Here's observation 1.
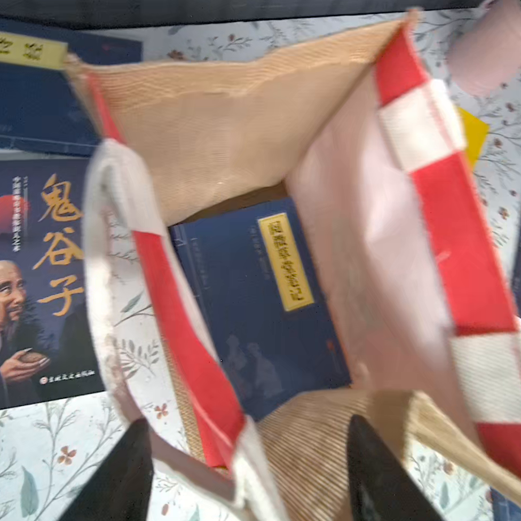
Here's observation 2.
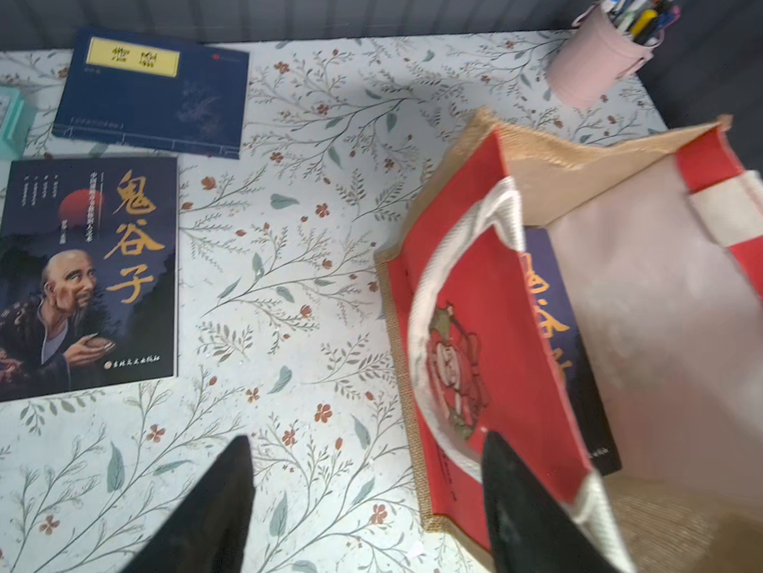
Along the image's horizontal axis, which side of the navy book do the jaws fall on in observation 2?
right
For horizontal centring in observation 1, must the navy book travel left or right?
right
